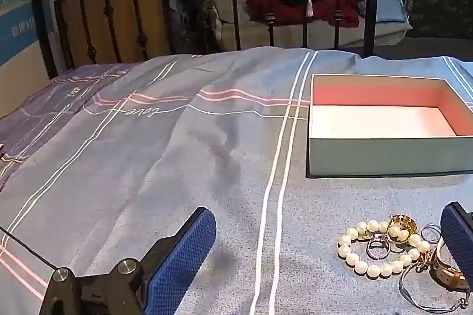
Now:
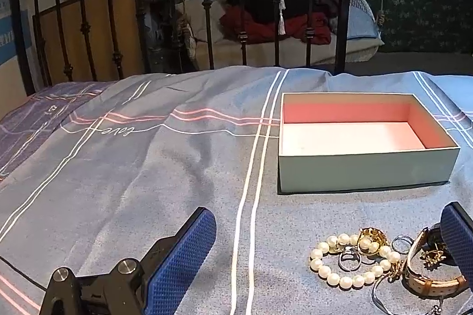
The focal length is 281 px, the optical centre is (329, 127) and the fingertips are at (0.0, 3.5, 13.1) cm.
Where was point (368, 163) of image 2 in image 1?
[399, 148]
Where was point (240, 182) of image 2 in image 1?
[268, 164]
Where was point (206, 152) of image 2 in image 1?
[233, 134]
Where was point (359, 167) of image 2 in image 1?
[390, 152]
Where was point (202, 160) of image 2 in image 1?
[229, 141]
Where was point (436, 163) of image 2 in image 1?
[467, 151]
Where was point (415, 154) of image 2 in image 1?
[446, 140]
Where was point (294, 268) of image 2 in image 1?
[322, 255]
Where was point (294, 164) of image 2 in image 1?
[324, 147]
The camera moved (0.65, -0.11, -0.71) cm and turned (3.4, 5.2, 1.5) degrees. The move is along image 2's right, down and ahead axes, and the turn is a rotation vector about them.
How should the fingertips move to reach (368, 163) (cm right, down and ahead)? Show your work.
Match in image 1: (399, 148)
Lens distortion: small
Without the rotation = (399, 148) rotated by (-3.4, -5.2, -1.5) degrees = (374, 163)
Parallax in x = 374 - 368 = 6 px, too small to triangulate
Estimated depth: about 28.0 cm
Right of the camera = (x - centre x) * depth / focal length = (368 - 329) * 28.0 / 281 = 3.9 cm
Down from the camera = (y - centre y) * depth / focal length = (163 - 127) * 28.0 / 281 = 3.6 cm
From the fingertips = (right, down, depth) - fingertips = (3.9, 3.6, 28.0) - (0.0, 3.5, 13.1) = (3.9, 0.1, 14.9) cm
If I closed now, would that point be between the fingertips? no
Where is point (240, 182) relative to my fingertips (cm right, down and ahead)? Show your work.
Match in image 1: (268, 164)
Lens distortion: small
Without the rotation = (268, 164) rotated by (-3.4, -5.2, -1.5) degrees = (241, 184)
Parallax in y = 184 - 182 = 2 px, too small to triangulate
Estimated depth: about 28.6 cm
Right of the camera: about -9.6 cm
Down from the camera: about 5.9 cm
From the fingertips = (right, down, depth) - fingertips = (-9.6, 5.9, 28.6) - (0.0, 3.5, 13.1) = (-9.6, 2.4, 15.5) cm
If I closed now, would that point be between the fingertips? no
